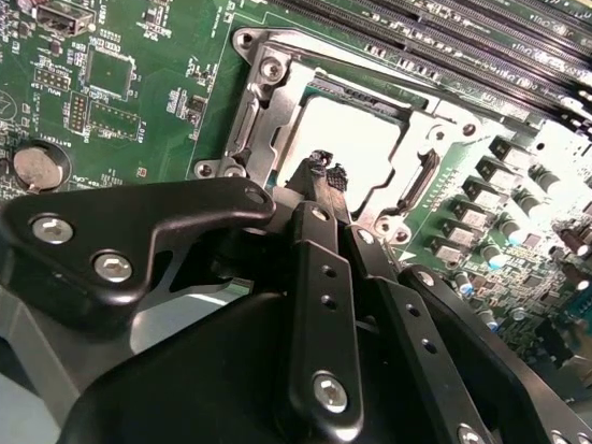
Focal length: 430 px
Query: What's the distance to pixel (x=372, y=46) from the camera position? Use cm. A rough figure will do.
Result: 15 centimeters
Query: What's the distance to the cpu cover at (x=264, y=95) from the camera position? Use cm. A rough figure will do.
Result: 16 centimeters
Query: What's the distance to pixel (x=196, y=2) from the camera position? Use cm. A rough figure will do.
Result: 14 centimeters
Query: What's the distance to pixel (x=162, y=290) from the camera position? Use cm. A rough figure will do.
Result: 10 centimeters
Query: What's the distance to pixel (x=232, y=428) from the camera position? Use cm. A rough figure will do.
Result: 6 centimeters
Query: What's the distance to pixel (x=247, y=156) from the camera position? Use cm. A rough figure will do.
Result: 17 centimeters
